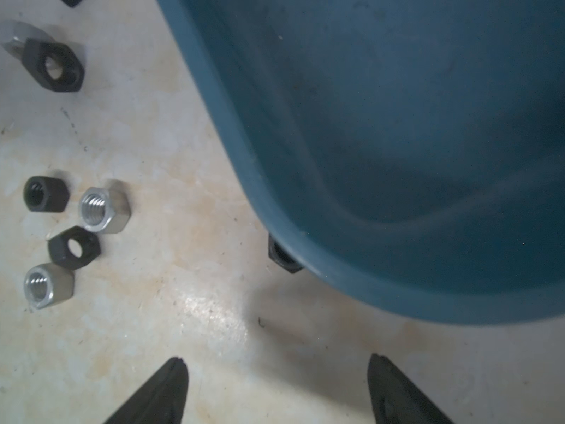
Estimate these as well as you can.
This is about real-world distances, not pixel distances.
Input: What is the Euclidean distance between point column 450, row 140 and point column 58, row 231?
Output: 223 mm.
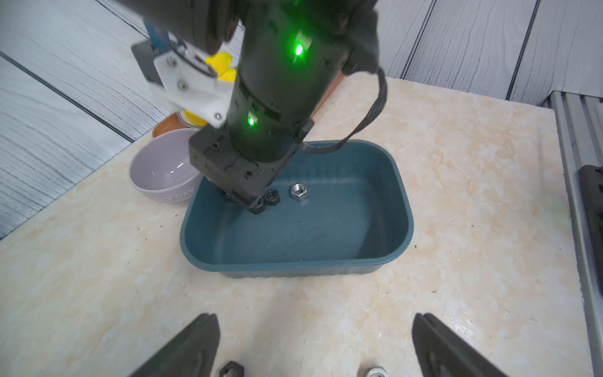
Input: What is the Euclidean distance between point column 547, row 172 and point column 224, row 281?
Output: 485 mm.
